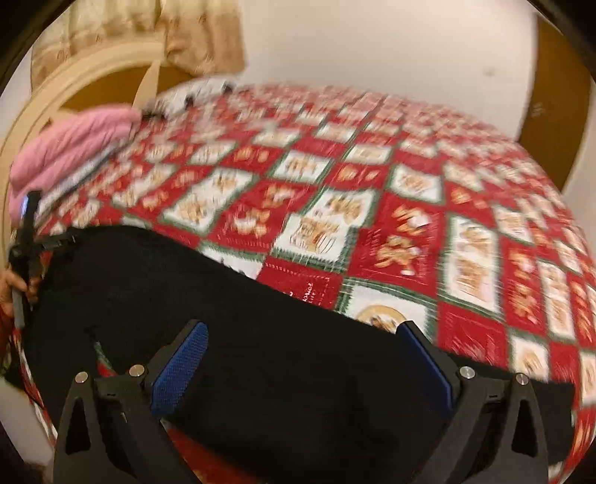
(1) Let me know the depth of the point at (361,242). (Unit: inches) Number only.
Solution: 9.5
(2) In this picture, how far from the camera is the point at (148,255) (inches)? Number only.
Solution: 8.9
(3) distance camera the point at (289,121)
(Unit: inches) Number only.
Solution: 19.8
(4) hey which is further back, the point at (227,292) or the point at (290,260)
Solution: point at (290,260)
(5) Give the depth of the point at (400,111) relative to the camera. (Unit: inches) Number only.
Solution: 24.8
